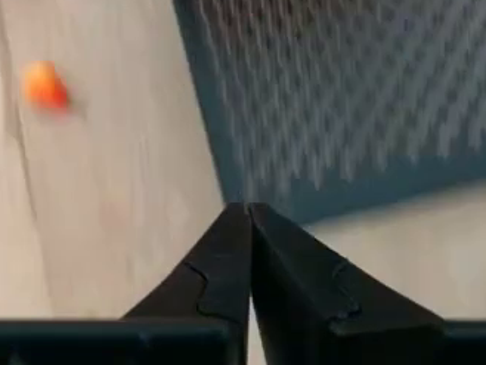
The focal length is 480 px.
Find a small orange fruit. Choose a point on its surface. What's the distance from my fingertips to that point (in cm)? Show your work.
Where the fingertips would meet: pixel (245, 222), depth ≈ 10.9 cm
Small orange fruit: pixel (43, 87), depth ≈ 36.1 cm
Ahead = object depth - fingertip depth = 36.1 - 10.9 = 25.2 cm
Right of the fingertips ≈ -12.8 cm
Down from the fingertips ≈ -5.9 cm
Total distance = sqrt(ahead^2 + right^2 + down^2) = sqrt(25.2^2 + (-12.8)^2 + (-5.9)^2) = 28.9 cm
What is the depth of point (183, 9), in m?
0.24
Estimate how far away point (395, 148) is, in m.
0.22
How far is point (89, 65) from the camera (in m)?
0.39
